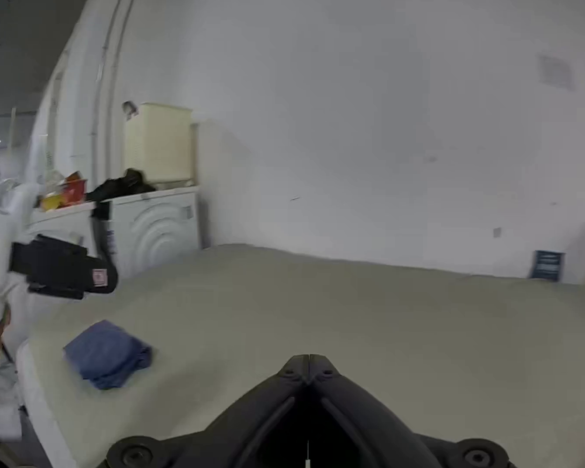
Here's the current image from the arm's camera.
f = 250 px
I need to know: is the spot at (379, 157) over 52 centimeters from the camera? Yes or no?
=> Yes
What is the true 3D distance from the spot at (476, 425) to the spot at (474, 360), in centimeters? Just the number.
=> 17.6
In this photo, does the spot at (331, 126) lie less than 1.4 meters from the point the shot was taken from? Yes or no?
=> Yes
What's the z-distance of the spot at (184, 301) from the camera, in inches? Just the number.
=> 28.1
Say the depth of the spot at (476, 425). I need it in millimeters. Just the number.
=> 232
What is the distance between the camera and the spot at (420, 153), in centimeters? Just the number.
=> 92.3
